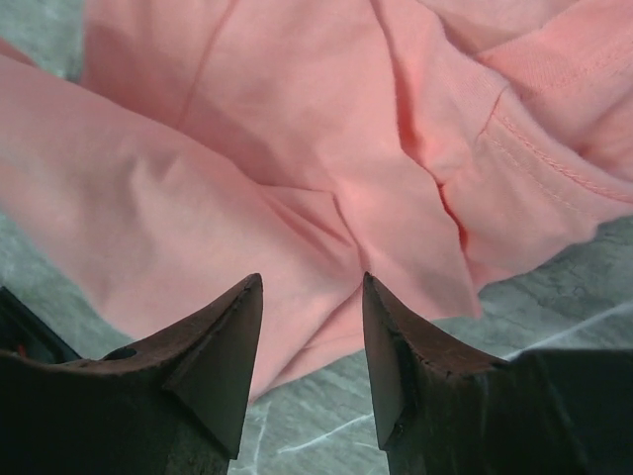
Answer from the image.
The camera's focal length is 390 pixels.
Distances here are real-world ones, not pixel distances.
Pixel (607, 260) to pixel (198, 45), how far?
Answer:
195 millimetres.
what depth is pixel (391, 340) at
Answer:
84 millimetres.
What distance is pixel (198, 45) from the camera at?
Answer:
182 millimetres.
